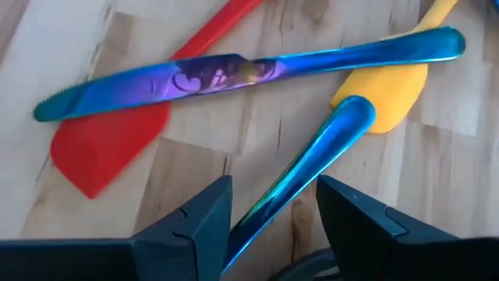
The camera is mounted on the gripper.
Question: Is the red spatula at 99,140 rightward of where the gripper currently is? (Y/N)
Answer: N

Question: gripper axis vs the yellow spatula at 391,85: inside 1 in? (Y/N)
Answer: N

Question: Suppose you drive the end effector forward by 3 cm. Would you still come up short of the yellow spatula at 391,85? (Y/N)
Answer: Y

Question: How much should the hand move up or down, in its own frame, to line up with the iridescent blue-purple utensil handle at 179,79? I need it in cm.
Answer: Up: 4.0 cm

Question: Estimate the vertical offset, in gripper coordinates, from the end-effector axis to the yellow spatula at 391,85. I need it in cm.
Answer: Up: 3.5 cm

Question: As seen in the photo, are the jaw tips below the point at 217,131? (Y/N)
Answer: Y

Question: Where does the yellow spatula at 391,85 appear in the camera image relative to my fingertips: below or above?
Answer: Above

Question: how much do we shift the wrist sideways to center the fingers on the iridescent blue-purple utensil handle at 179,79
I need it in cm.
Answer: Left: 4.9 cm

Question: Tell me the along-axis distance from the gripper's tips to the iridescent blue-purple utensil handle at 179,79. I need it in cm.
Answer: 3.5 cm

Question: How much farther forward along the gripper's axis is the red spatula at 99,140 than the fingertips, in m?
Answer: 0.019 m

